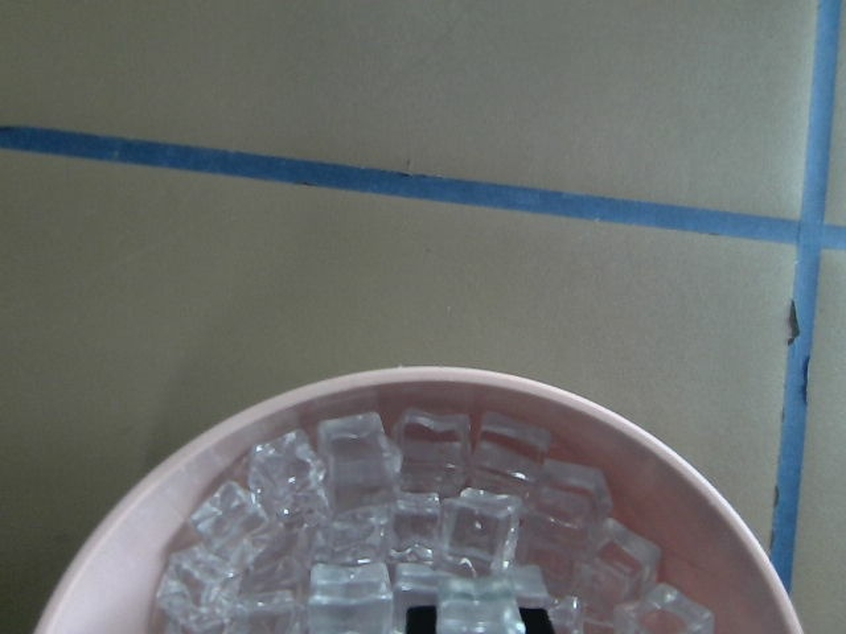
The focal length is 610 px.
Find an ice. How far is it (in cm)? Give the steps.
Pixel: (432, 441)
Opposite edges: (425, 491), (434, 415)
Apparent size = sqrt((434 - 425)^2 + (491 - 415)^2) = 77 px
Physical size: about 2.4 cm
Distance from the camera = focal length * physical size / apparent size = 610 * 2.4 / 77 = 19.0 cm
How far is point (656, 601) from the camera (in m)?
0.195
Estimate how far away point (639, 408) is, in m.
0.256
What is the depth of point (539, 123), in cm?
25.8
